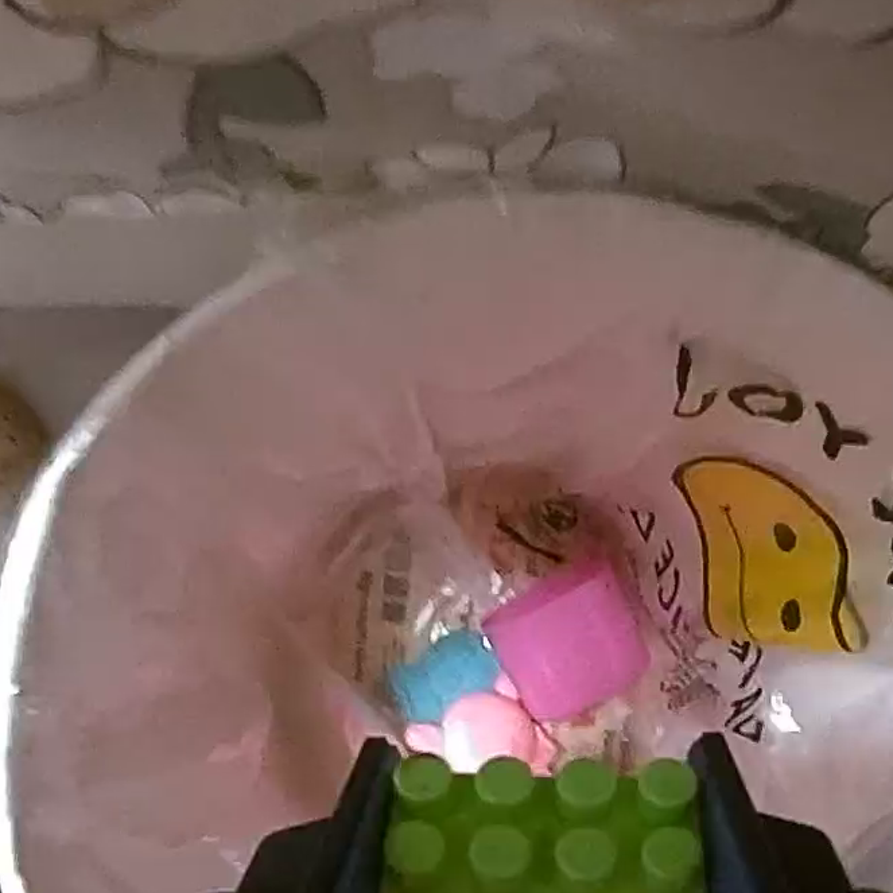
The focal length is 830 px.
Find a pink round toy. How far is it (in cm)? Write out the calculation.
Location: (570, 648)
Endpoints: (508, 676), (631, 608)
Span in the image = √((631 - 508)² + (676 - 608)²) = 141 px
Actual span ≈ 6.5 cm
Distance = focal length · actual span / span in the image = 830 · 6.5 / 141 = 38.3 cm
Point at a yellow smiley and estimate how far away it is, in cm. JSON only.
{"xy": [772, 551], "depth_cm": 27.6}
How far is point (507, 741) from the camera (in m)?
0.386
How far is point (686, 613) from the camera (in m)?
0.338
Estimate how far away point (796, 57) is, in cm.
8.2
